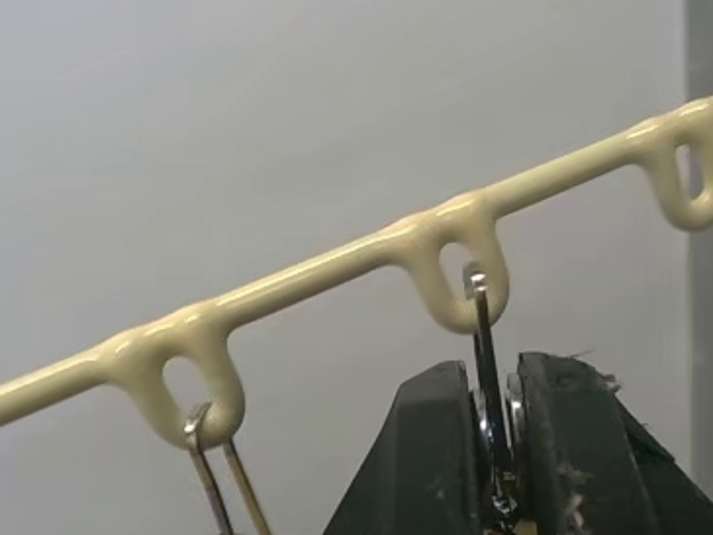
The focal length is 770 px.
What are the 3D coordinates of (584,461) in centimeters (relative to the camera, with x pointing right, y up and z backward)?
(2.3, -1.9, -7.2)

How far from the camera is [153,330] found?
0.109 m

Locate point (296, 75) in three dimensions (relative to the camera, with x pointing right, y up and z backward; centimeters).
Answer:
(-5.4, 18.3, -76.6)

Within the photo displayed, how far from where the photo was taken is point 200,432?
10.7 centimetres

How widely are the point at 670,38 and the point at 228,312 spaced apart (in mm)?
858

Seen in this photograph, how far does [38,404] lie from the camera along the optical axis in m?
0.109

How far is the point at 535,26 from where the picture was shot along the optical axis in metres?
0.800

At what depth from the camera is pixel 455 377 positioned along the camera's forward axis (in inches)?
3.65

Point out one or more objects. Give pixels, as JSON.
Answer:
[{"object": "clip", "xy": [490, 445]}]

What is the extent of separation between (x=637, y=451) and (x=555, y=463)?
0.034 feet

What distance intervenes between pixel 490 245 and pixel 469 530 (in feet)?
0.184

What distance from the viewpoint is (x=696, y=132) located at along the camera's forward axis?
13.4 cm

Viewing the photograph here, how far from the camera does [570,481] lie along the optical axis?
70 millimetres

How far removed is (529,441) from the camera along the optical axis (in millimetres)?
83
